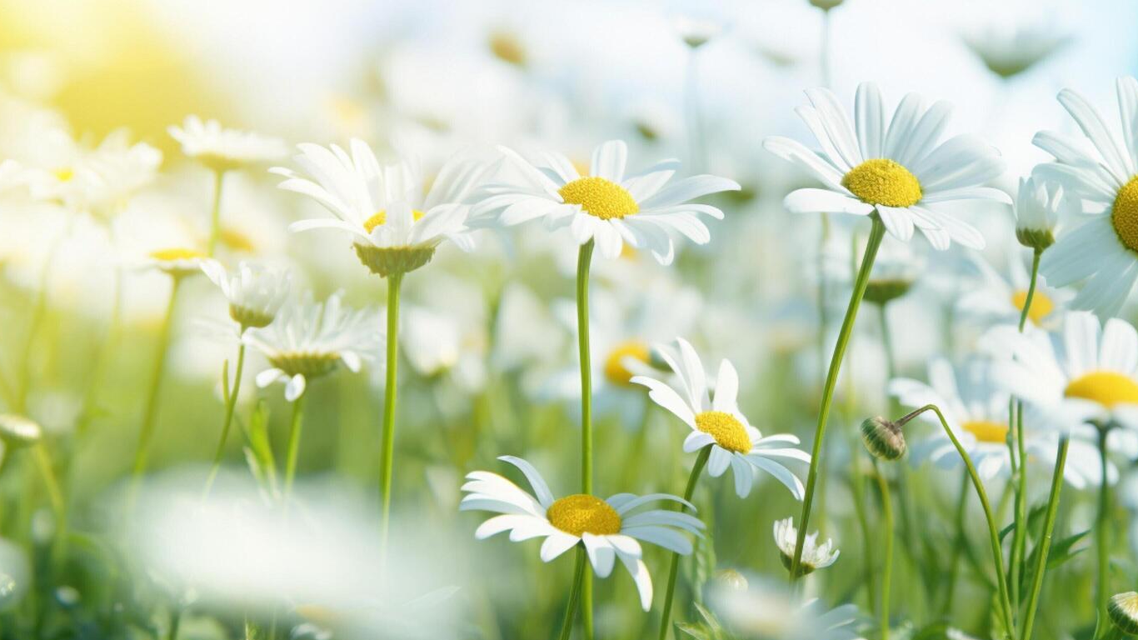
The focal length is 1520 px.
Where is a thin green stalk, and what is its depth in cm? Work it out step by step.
Position in the image: (831, 385)
Edge pixels: (791, 580), (875, 216)
Size in the image = √((875 − 791)² + (580 − 216)²) = 374 px
Real size ≈ 7.0 cm
Depth = focal length × real size ÷ size in the image = 1520 × 7.0 ÷ 374 = 28.4 cm
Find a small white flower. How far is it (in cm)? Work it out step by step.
Position in the image: (581, 521)
Edge pixels: (461, 488), (691, 547)
Size in the image = √((691 − 461)² + (547 − 488)²) = 237 px
Real size ≈ 4.3 cm
Depth = focal length × real size ÷ size in the image = 1520 × 4.3 ÷ 237 = 27.6 cm
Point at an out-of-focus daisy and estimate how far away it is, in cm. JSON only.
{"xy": [1111, 376], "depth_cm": 28.4}
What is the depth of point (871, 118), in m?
0.313
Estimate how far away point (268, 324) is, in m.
0.319
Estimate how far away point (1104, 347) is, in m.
0.296
